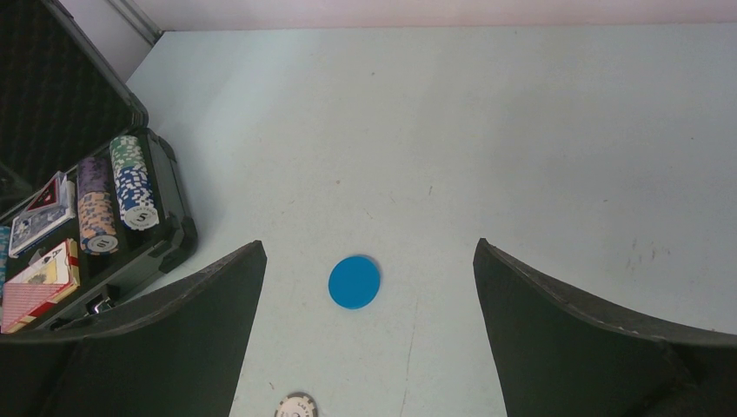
Side to side, the width of the blue disc seen at x=354, y=282 is about 5.0 centimeters.
The blue disc seen at x=354, y=282 is at a depth of 35.3 centimeters.
